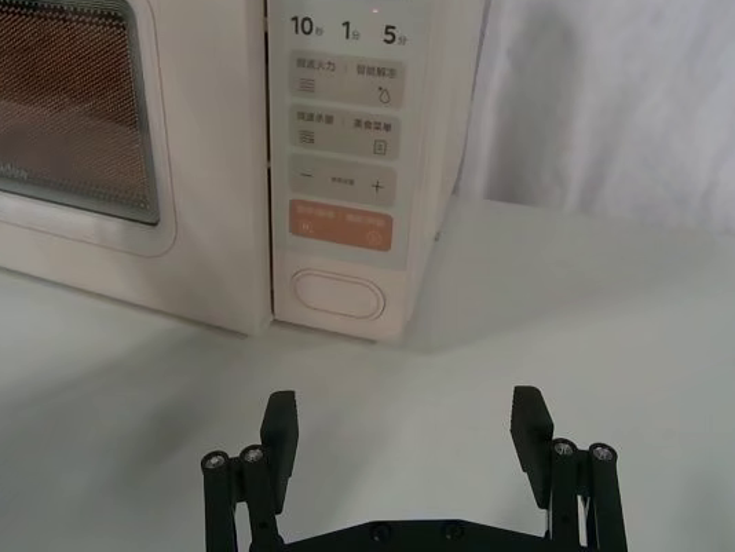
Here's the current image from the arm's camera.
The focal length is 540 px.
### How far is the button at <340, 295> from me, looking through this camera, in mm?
The depth is 319 mm.

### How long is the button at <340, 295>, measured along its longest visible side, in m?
Estimated 0.056 m.

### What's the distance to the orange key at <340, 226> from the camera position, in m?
It's about 0.297 m away.

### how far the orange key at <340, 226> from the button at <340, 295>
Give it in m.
Close to 0.046 m.

